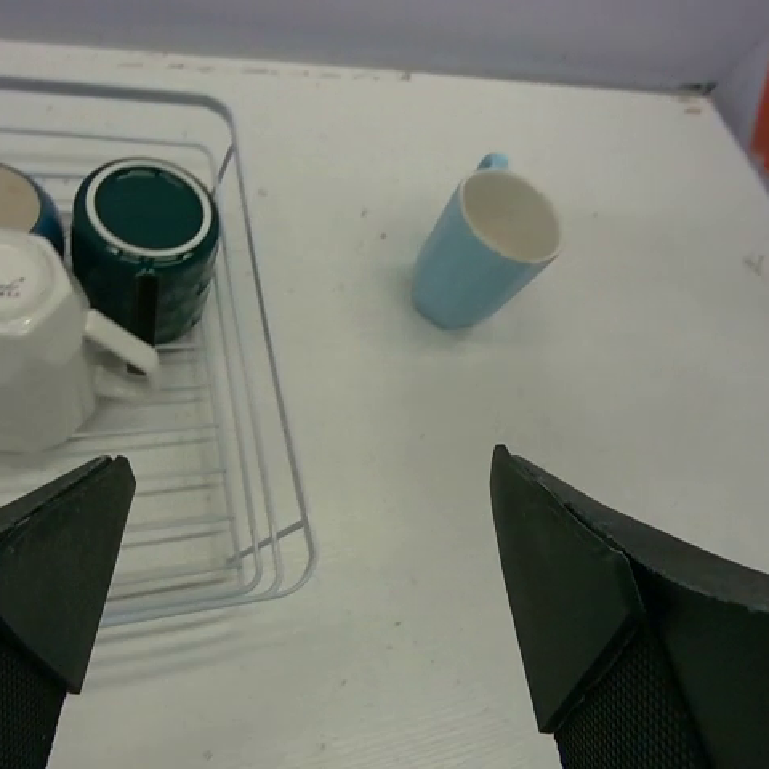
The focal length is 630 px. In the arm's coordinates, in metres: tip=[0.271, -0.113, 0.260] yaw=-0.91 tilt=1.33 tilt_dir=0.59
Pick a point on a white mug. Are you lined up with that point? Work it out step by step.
White mug: at (16, 351)
Where the gripper would land if lowered vertically: (208, 624)
Offset right in the picture ≈ -0.103 m
Offset up in the picture ≈ 0.095 m
Picture right, in the arm's axes = (cos(yaw), sin(yaw)) = (cos(-0.91), sin(-0.91)) = (0.614, -0.790)
Picture up, in the arm's axes = (-sin(yaw), cos(yaw)) = (0.790, 0.614)
Move = offset right × picture right + offset up × picture up = -0.103 × (0.614, -0.790) + 0.095 × (0.790, 0.614) = (0.012, 0.140) m
Target = tip + move = (0.271, -0.113) + (0.012, 0.140) = (0.283, 0.027) m
Distance to move = √(0.012² + 0.140²) = 0.141 m
Lined up (within 0.02 m)? 0.141 ≥ 0.02, so no
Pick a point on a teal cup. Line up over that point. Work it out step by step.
Teal cup: at (494, 260)
Where the gripper would land if lowered vertically: (208, 624)
Offset right in the picture ≈ 0.158 m
Offset up in the picture ≈ 0.220 m
Picture right, in the arm's axes = (cos(yaw), sin(yaw)) = (cos(-0.91), sin(-0.91)) = (0.614, -0.790)
Picture up, in the arm's axes = (-sin(yaw), cos(yaw)) = (0.790, 0.614)
Move = offset right × picture right + offset up × picture up = 0.158 × (0.614, -0.790) + 0.220 × (0.790, 0.614) = (0.271, 0.010) m
Target = tip + move = (0.271, -0.113) + (0.271, 0.010) = (0.542, -0.103) m
Distance to move = √(0.271² + 0.010²) = 0.271 m
Lined up to begin with (within 0.02 m)? 0.271 ≥ 0.02, so no
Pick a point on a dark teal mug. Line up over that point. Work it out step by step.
Dark teal mug: at (144, 217)
Where the gripper would land if lowered vertically: (208, 624)
Offset right in the picture ≈ -0.063 m
Offset up in the picture ≈ 0.200 m
Picture right, in the arm's axes = (cos(yaw), sin(yaw)) = (cos(-0.91), sin(-0.91)) = (0.614, -0.790)
Picture up, in the arm's axes = (-sin(yaw), cos(yaw)) = (0.790, 0.614)
Move = offset right × picture right + offset up × picture up = -0.063 × (0.614, -0.790) + 0.200 × (0.790, 0.614) = (0.119, 0.173) m
Target = tip + move = (0.271, -0.113) + (0.119, 0.173) = (0.390, 0.060) m
Distance to move = √(0.119² + 0.173²) = 0.210 m
Lined up to begin with (within 0.02 m)? 0.210 ≥ 0.02, so no
